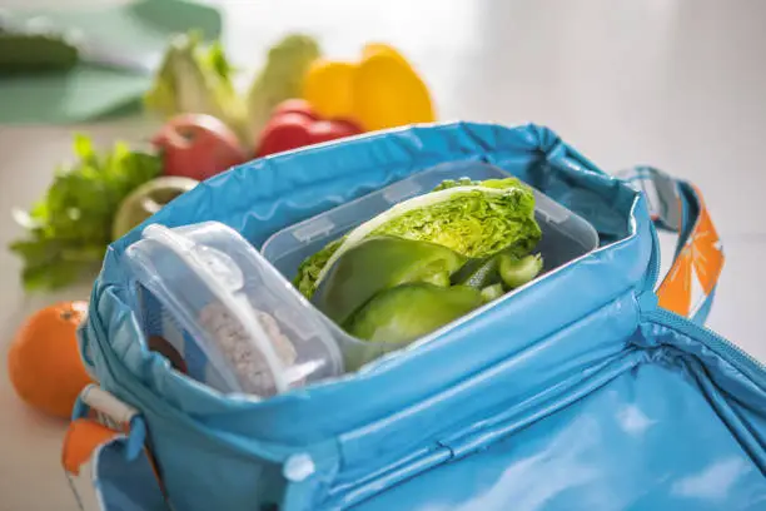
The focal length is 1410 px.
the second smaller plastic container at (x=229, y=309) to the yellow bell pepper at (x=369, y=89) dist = 50.8 cm.
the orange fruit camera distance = 88.1 cm.
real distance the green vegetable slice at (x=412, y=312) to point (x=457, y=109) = 63.7 cm.
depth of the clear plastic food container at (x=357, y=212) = 83.7 cm.
